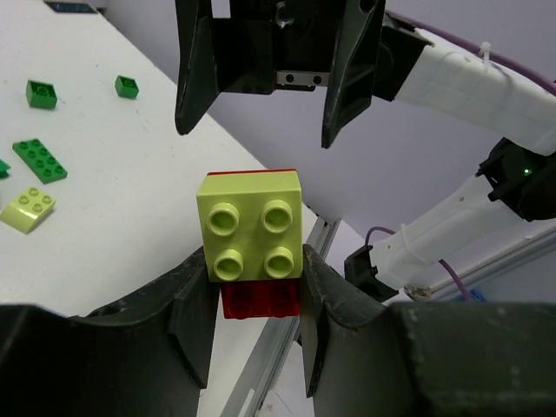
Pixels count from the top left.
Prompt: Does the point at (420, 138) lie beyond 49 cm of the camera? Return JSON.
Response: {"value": true}

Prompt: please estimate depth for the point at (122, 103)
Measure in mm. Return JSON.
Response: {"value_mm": 611}

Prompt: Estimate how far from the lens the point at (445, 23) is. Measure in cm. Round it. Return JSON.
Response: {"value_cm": 59}

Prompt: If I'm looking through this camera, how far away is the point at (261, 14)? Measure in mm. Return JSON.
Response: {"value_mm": 227}

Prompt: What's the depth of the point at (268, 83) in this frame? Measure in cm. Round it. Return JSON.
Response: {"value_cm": 25}

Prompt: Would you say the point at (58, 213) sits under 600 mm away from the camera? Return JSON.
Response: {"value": true}

